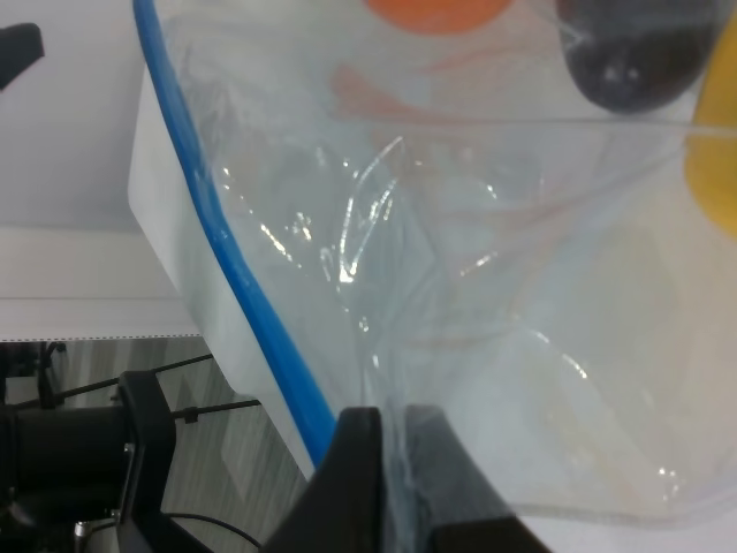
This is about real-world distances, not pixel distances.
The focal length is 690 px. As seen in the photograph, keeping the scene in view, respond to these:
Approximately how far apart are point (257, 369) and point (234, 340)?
0.175 ft

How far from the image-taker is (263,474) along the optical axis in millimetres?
2015

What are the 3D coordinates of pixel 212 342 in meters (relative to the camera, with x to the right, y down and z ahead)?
(-0.143, 0.057, 0.645)

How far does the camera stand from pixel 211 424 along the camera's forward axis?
2.38 meters

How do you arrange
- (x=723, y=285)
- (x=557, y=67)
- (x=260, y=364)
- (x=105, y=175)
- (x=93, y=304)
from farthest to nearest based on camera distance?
1. (x=93, y=304)
2. (x=105, y=175)
3. (x=260, y=364)
4. (x=557, y=67)
5. (x=723, y=285)

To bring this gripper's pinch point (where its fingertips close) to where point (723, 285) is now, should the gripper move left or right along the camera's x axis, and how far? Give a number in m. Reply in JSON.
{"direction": "right", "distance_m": 0.121}

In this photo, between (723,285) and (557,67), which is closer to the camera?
(723,285)

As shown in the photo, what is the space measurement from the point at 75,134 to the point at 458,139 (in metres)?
0.72

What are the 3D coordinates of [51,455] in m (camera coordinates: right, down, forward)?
(-0.256, 0.142, 0.570)

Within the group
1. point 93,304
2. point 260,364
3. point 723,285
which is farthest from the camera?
point 93,304

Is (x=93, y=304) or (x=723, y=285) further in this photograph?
(x=93, y=304)

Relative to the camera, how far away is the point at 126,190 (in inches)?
39.55

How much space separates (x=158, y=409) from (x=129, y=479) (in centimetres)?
55.1

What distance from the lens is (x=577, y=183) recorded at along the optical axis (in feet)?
0.97

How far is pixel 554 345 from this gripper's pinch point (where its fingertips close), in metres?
0.19

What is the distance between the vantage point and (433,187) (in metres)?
0.35

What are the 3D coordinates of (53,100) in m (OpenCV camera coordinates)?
(-0.391, -0.226, 0.876)

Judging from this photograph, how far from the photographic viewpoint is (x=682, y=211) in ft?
0.86

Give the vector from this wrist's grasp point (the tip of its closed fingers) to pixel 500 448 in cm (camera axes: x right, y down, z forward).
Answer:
(5.5, 4.4, 18.9)

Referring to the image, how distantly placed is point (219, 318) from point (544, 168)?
15.59 inches

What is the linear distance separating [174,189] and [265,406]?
32.3 cm

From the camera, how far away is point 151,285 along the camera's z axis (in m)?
1.70

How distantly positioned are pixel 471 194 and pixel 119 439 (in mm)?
256

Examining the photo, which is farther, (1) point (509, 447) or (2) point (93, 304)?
(2) point (93, 304)

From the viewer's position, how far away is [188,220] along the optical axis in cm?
71.6

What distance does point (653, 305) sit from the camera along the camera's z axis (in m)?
0.26

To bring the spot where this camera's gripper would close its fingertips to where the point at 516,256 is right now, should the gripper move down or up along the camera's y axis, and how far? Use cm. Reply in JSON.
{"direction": "up", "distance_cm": 4.2}
